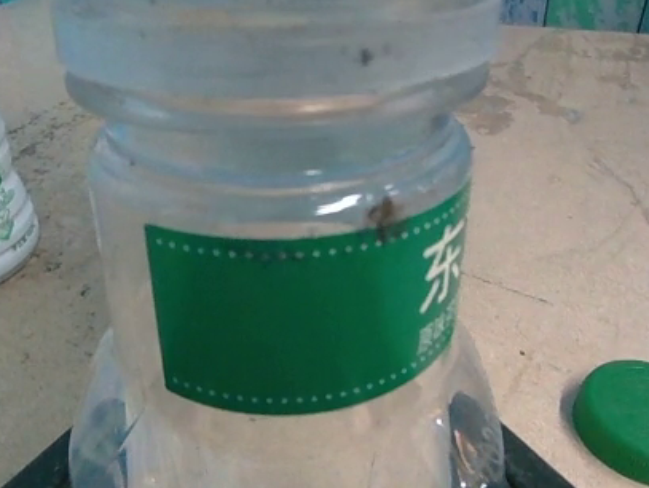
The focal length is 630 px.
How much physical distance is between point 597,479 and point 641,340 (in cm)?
6.7

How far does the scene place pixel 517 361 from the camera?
0.225m

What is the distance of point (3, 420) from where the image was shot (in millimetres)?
202

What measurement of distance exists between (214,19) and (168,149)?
1.5 centimetres

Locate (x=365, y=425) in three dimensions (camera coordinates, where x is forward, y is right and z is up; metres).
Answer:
(0.075, 0.005, -0.021)

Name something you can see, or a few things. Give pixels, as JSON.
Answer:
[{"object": "tiny clear bottle", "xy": [295, 310]}]

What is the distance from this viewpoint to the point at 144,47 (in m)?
0.061

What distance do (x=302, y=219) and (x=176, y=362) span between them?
0.076 feet

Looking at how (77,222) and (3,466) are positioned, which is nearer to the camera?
(3,466)

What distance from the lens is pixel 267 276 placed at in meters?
0.065

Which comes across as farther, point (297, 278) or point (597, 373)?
point (597, 373)

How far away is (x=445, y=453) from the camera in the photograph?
78mm

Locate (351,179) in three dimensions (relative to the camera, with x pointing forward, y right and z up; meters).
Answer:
(0.067, 0.003, 0.007)

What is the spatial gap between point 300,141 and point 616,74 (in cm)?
44.6

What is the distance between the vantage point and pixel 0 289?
25.7 cm

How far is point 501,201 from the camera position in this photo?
1.013 ft

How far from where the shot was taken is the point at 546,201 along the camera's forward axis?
0.308 meters

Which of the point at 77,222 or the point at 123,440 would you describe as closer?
the point at 123,440
